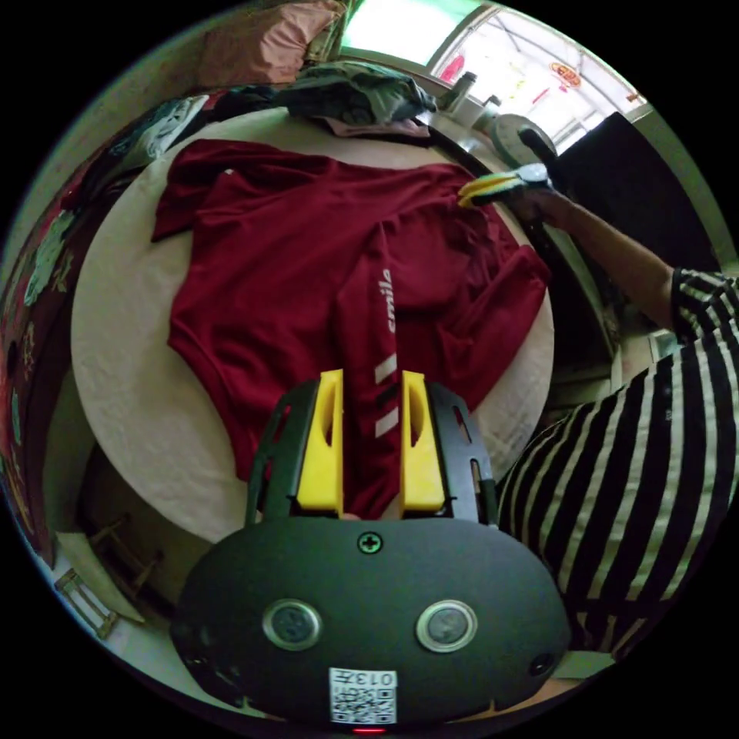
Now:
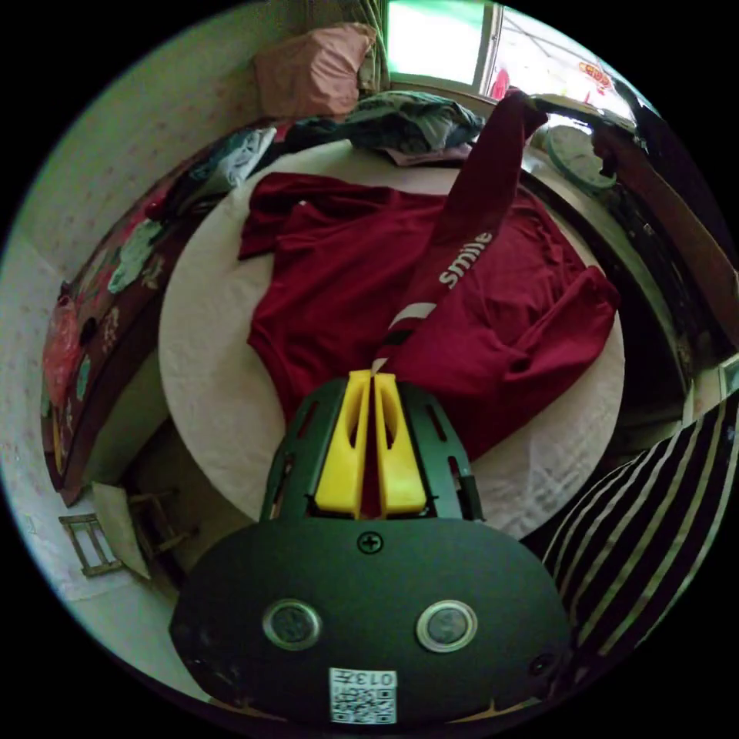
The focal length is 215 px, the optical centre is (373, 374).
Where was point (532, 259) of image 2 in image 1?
[469, 236]
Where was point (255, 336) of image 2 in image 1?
[175, 334]
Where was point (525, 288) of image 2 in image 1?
[464, 266]
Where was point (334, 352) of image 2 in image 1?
[271, 344]
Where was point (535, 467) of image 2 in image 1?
[485, 433]
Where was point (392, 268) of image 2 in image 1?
[329, 244]
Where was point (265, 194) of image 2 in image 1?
[187, 163]
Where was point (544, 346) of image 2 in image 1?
[484, 322]
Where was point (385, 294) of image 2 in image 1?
[323, 273]
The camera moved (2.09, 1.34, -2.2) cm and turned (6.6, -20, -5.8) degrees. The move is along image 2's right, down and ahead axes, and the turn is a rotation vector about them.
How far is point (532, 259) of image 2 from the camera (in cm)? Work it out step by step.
Same point in image 1: (469, 236)
Lens distortion: too large to triangulate
Depth ≈ 28.0 cm
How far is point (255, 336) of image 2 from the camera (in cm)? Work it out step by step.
Same point in image 1: (175, 334)
Lens distortion: too large to triangulate
Depth ≈ 22.9 cm
